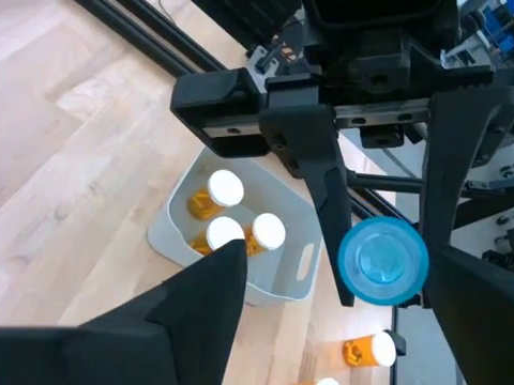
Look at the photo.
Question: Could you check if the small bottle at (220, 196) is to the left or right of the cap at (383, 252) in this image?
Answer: left

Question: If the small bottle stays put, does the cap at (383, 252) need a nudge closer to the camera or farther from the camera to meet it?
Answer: farther

